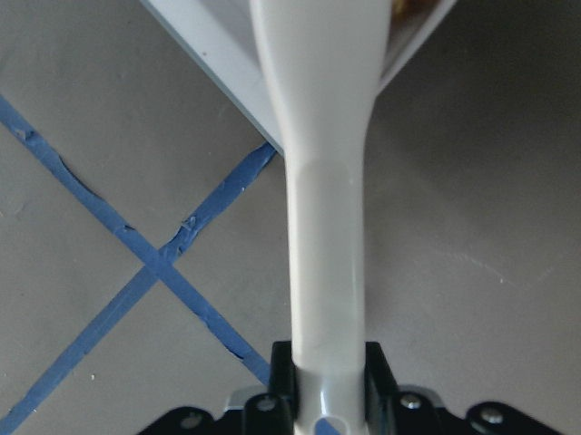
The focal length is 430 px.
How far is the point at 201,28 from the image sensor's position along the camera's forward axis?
165 mm

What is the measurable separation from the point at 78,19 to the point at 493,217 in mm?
188

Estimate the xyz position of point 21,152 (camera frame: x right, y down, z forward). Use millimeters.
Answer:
(-127, -31, 195)

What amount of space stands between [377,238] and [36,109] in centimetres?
16.0

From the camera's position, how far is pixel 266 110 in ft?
0.561

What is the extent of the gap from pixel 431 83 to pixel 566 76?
4.7 cm

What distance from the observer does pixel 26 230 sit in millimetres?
206

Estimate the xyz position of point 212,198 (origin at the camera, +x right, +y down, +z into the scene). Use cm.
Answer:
(-3.7, -0.9, 18.7)

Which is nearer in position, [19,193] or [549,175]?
[549,175]

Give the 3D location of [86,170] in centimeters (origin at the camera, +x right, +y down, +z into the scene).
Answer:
(-9.5, -2.2, 19.2)

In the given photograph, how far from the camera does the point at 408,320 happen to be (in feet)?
0.620

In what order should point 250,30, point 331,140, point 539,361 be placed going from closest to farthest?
point 331,140, point 250,30, point 539,361

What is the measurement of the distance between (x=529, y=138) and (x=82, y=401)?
9.93 inches

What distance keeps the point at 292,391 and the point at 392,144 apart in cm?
10.1

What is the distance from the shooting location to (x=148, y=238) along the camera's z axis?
0.197 meters

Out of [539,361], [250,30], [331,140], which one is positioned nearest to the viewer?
[331,140]

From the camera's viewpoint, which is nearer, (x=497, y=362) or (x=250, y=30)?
(x=250, y=30)

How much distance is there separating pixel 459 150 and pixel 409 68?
3.8 cm

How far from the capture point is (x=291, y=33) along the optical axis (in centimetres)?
12.9

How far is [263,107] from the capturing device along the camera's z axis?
0.171 metres

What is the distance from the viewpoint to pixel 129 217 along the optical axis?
0.196 metres

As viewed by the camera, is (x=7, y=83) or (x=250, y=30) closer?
(x=250, y=30)

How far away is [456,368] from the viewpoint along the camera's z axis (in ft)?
0.628
